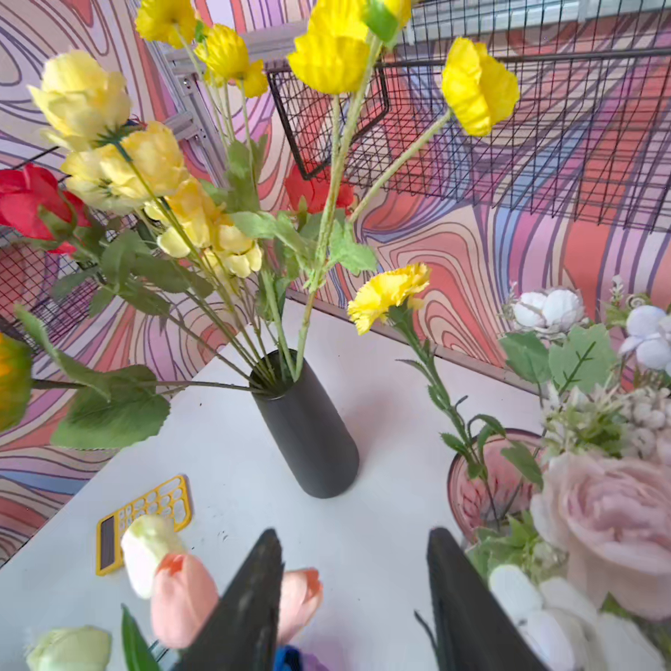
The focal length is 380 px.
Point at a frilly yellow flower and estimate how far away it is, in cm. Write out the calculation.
Location: (480, 87)
Endpoints: (446, 60), (505, 118)
Size in the image = sqrt((505 - 446)^2 + (118 - 60)^2) = 83 px
Actual size ≈ 3.9 cm
Depth = focal length * actual size / size in the image = 380 * 3.9 / 83 = 17.9 cm
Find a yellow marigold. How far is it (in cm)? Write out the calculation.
Location: (391, 289)
Endpoints: (349, 317), (428, 268)
Size in the image = sqrt((428 - 349)^2 + (317 - 268)^2) = 93 px
Actual size ≈ 7.1 cm
Depth = focal length * actual size / size in the image = 380 * 7.1 / 93 = 29.0 cm
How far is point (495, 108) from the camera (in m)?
0.181
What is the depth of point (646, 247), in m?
0.396
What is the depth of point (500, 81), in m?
0.182
